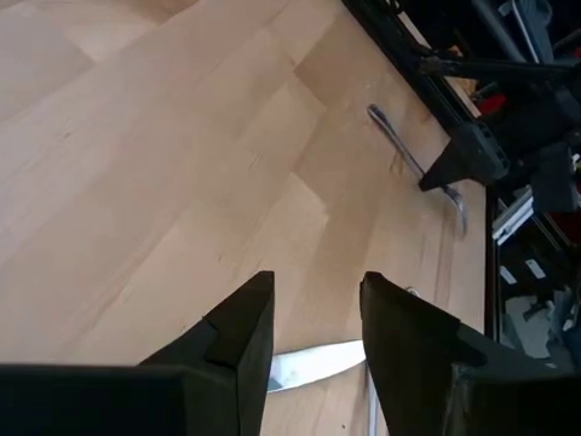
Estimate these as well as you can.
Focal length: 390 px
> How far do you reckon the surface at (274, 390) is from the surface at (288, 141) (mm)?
187
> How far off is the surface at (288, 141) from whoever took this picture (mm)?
317
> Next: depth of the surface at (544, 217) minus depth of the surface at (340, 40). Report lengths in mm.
186
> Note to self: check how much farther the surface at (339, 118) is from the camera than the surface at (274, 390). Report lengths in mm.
164
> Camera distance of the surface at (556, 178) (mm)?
360
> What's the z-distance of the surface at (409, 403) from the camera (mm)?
72
